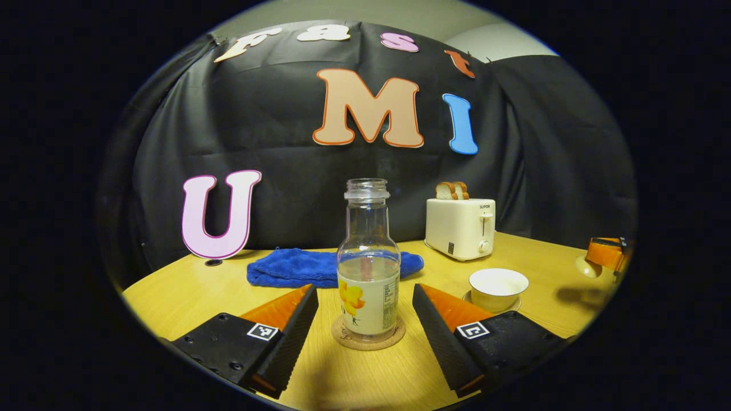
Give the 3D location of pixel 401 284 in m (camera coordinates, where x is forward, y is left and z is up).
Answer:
(0.286, -0.062, -0.149)

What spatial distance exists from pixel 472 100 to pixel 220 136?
0.96m

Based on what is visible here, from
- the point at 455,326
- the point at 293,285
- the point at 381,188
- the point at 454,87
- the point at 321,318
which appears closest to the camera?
the point at 455,326

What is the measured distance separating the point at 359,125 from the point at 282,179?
277mm

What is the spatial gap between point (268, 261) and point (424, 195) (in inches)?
19.64

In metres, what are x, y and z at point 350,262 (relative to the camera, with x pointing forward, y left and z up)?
(0.133, 0.011, -0.047)

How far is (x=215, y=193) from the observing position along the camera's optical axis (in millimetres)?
393

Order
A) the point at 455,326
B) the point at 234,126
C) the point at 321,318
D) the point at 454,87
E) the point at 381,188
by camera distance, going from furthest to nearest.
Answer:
the point at 454,87
the point at 234,126
the point at 321,318
the point at 381,188
the point at 455,326

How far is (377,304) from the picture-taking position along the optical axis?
0.13 metres

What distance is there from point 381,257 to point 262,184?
44.4 centimetres

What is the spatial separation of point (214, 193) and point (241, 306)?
386mm

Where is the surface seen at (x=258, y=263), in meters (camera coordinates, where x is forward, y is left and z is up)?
(0.281, 0.194, -0.114)

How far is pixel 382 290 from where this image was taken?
130mm

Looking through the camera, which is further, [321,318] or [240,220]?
[240,220]

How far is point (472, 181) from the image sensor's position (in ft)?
1.98

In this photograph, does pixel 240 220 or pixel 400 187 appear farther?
pixel 400 187

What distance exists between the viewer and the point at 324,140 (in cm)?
46.4

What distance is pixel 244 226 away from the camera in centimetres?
39.9

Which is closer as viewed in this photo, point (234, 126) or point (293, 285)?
point (293, 285)

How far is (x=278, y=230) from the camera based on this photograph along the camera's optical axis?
0.48 metres

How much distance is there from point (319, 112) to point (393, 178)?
1.037ft

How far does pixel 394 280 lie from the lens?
0.446 feet

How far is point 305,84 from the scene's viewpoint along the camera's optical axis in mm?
414
